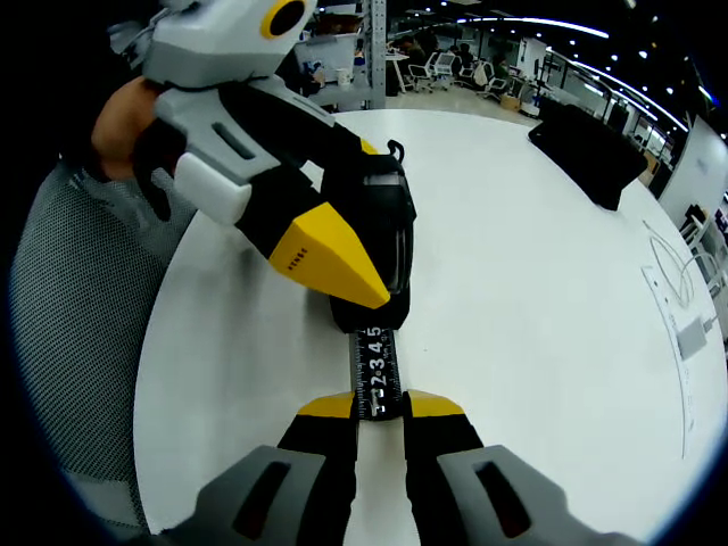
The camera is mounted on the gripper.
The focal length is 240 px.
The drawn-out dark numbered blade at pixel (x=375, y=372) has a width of 23mm.
